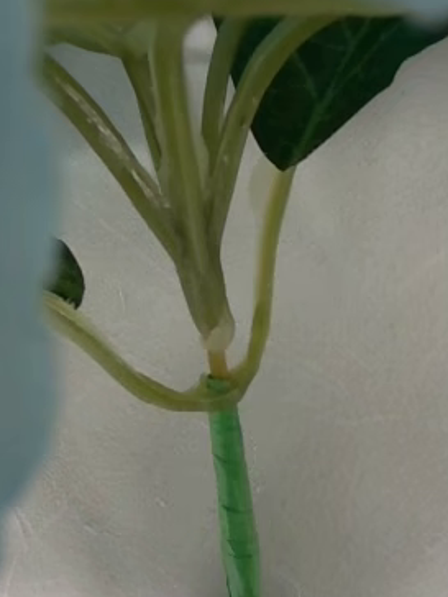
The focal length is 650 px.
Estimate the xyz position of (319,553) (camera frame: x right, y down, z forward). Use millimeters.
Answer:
(15, 40, 98)

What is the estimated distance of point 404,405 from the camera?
95mm

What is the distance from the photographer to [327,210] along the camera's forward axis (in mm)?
93

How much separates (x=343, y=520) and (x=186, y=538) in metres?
0.025

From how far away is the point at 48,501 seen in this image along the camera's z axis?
0.099 metres

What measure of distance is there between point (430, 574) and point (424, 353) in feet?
0.120

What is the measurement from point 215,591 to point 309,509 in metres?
0.020

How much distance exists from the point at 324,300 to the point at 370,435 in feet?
0.072

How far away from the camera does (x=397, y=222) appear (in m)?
0.092

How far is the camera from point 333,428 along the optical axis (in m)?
0.096

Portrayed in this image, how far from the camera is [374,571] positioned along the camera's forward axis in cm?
9.8

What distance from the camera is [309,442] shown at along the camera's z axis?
0.096 metres

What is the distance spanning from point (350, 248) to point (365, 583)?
5.3cm

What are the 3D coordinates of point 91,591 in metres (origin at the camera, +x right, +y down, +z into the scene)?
(-0.021, 0.046, 0.100)

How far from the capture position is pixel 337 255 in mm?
93

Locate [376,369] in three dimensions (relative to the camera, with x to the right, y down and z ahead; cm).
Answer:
(2.3, 1.1, 9.5)

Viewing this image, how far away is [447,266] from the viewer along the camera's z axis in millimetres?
93
